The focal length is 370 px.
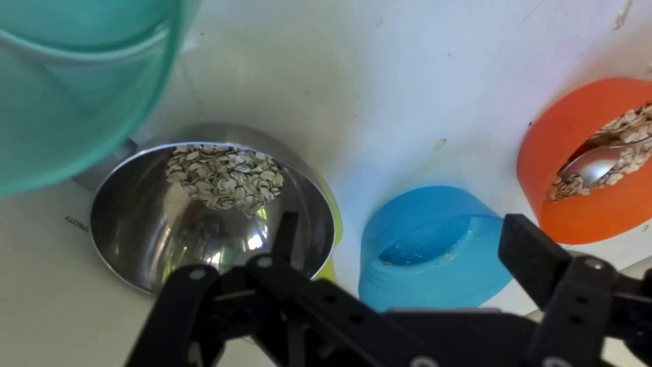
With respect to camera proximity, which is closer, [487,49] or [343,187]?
[487,49]

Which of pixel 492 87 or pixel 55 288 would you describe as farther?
pixel 492 87

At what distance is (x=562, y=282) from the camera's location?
98mm

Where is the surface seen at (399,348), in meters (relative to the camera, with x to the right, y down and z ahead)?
(0.014, 0.032, 0.073)

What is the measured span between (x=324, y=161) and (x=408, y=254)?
0.124m

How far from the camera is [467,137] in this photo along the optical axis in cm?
25.0

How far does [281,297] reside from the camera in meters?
0.096

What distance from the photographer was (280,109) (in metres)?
0.218

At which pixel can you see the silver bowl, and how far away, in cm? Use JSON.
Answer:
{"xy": [204, 239], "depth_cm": 25.5}

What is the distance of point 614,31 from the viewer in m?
0.222

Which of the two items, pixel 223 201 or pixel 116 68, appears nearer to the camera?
pixel 116 68

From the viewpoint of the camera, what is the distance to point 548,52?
223 mm

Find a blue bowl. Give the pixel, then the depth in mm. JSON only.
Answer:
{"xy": [425, 207], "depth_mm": 247}

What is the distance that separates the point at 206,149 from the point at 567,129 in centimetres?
21.4

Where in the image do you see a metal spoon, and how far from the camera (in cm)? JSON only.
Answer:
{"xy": [591, 165], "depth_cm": 27.3}

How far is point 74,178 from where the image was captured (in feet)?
0.674

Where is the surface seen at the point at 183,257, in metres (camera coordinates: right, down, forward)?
(-0.095, 0.048, 0.244)

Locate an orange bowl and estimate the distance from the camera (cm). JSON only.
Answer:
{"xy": [555, 138], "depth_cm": 22.7}

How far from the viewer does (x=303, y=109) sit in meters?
0.220

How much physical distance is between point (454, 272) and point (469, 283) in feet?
0.050

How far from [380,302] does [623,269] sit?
0.977 ft
